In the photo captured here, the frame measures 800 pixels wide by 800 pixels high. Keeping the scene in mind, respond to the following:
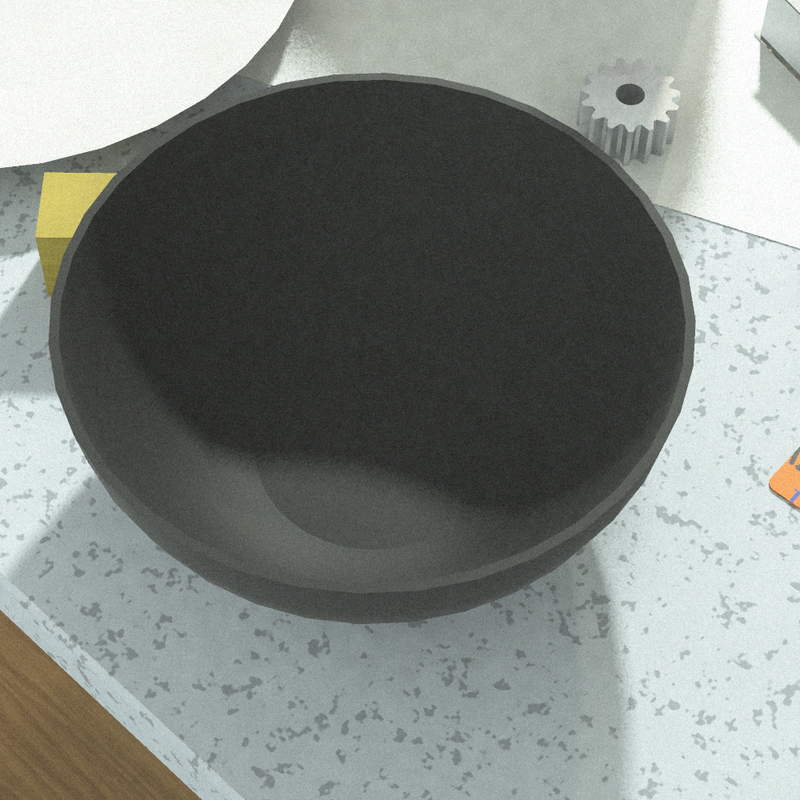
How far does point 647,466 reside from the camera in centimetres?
56.8

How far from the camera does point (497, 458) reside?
25.87 inches

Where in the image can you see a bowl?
(372, 344)

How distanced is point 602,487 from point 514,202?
4.21 inches

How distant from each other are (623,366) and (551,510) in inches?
2.01

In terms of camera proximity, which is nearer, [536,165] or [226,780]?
[226,780]

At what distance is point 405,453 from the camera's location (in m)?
0.66

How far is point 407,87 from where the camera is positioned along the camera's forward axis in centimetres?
65.1

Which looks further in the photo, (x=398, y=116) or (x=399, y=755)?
(x=398, y=116)

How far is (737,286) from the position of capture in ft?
2.31

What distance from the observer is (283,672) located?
24.34 inches

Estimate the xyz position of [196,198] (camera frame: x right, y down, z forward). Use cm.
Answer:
(-6.6, -6.5, 65.6)

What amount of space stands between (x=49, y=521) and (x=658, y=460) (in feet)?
0.65

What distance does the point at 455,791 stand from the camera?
597mm

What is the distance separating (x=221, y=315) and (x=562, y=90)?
17.0 cm

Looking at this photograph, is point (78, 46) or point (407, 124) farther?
point (78, 46)

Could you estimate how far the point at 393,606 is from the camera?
0.56 metres

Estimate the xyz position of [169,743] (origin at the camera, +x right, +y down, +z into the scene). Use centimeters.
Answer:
(-6.9, 10.3, 61.0)
